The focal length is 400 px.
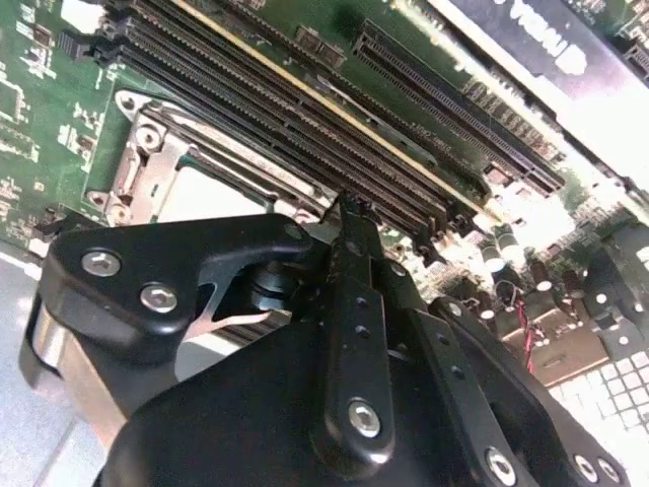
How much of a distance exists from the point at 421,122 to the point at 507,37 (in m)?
0.083

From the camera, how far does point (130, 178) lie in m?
0.166

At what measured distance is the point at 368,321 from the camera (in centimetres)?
8.5

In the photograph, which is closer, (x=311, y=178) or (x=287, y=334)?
(x=287, y=334)

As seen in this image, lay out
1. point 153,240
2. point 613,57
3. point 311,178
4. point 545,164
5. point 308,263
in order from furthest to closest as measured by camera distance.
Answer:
point 311,178
point 545,164
point 308,263
point 153,240
point 613,57

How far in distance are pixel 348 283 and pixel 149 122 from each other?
0.342ft

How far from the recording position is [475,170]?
153mm

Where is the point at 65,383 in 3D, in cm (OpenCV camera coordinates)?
(-4.7, 2.6, 7.2)

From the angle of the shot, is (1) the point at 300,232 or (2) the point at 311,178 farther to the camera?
(2) the point at 311,178

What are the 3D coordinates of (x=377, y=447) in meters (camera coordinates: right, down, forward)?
(0.008, 0.030, 0.059)

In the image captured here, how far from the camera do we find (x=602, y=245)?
169 millimetres

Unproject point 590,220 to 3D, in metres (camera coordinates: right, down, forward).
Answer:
(0.109, -0.009, 0.162)

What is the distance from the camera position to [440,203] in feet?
0.525

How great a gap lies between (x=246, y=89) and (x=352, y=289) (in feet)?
0.281

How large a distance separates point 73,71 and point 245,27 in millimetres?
75

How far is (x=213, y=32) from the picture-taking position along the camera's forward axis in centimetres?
12.8

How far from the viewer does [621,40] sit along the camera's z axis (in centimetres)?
11.7

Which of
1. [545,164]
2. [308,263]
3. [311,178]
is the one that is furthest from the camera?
[311,178]

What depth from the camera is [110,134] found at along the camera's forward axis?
16.1 centimetres

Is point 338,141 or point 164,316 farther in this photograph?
point 338,141

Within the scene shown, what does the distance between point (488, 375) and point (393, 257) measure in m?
0.093

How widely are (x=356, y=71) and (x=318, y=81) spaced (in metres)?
0.025

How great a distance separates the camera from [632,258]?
6.07 inches
